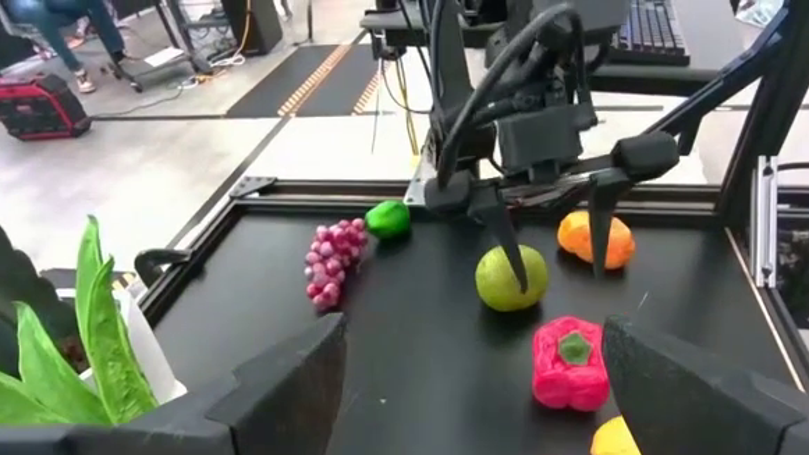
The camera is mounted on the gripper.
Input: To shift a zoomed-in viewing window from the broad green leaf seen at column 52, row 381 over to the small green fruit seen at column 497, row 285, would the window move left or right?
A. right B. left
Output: A. right
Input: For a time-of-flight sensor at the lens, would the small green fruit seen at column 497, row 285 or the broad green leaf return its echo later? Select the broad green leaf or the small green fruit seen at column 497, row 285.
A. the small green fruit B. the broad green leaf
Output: A. the small green fruit
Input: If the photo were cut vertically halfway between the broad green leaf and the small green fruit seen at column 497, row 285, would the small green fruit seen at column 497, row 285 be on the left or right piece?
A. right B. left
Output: A. right
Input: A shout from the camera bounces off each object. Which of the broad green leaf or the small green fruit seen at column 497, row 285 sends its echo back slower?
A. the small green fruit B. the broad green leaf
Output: A. the small green fruit
